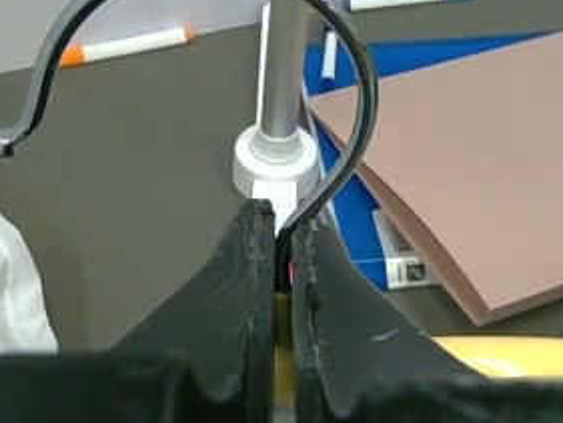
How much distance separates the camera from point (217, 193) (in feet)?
1.77

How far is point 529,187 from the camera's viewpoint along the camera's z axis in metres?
0.49

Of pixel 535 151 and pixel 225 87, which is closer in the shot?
pixel 535 151

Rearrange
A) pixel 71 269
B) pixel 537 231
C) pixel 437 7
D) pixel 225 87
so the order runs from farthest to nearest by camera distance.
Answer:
pixel 437 7
pixel 225 87
pixel 71 269
pixel 537 231

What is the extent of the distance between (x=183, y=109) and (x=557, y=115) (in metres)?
0.28

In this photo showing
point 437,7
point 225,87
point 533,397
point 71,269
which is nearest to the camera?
point 533,397

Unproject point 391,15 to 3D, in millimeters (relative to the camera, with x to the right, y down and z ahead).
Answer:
(98, -176, 686)

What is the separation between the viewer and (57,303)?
0.48m

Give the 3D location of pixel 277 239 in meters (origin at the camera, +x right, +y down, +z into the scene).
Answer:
(-0.001, 0.004, 0.124)

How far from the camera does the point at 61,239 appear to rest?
511 mm

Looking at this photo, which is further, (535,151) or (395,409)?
(535,151)

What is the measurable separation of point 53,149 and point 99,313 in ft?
0.51

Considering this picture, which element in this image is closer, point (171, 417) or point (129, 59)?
point (171, 417)

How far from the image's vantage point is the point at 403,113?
561mm

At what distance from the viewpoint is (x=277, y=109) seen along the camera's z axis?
0.49 meters

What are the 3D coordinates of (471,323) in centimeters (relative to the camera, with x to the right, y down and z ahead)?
(11.1, 6.4, 46.5)

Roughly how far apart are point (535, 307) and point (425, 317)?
6.6 centimetres

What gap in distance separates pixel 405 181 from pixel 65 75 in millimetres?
302

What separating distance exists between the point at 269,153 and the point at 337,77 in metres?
0.13

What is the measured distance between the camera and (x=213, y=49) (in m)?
0.65

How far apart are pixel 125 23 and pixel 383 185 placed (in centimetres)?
27.9

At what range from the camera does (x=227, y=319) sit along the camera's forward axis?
0.297ft

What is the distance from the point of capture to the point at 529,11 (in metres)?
0.69
